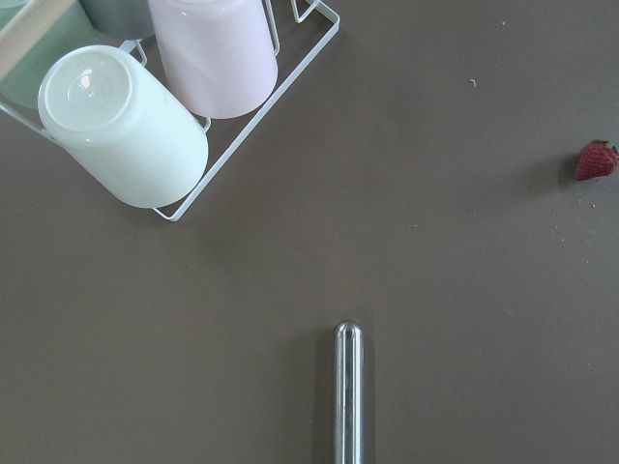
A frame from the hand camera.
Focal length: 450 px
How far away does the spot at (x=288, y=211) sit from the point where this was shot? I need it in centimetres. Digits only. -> 38.1
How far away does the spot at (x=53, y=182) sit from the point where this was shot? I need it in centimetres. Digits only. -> 38.0
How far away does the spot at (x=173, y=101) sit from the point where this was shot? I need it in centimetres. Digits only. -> 25.9
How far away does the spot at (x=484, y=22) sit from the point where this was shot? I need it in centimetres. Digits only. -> 40.2
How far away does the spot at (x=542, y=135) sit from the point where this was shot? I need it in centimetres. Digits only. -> 39.2
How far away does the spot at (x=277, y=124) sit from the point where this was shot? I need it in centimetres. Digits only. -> 38.9
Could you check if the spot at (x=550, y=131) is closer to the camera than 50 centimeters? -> yes
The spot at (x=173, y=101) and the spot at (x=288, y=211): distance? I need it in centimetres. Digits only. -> 14.7
